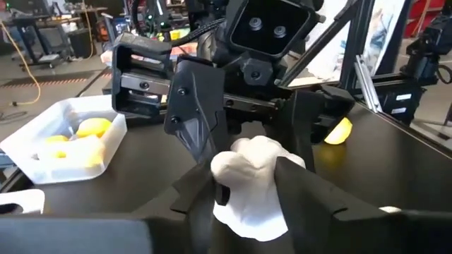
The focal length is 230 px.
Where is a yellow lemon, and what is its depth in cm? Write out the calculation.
Location: (340, 134)
Edge pixels: (331, 144), (350, 122)
Span in pixels = √((350 − 331)² + (144 − 122)²) = 29 px
True span ≈ 5.3 cm
Distance from the camera = focal length × true span / span in pixels = 230 × 5.3 / 29 = 42.0 cm
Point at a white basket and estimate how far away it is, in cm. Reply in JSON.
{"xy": [57, 122], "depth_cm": 46.1}
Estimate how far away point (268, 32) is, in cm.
14.8
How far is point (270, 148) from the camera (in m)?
0.120
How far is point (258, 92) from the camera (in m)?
0.177
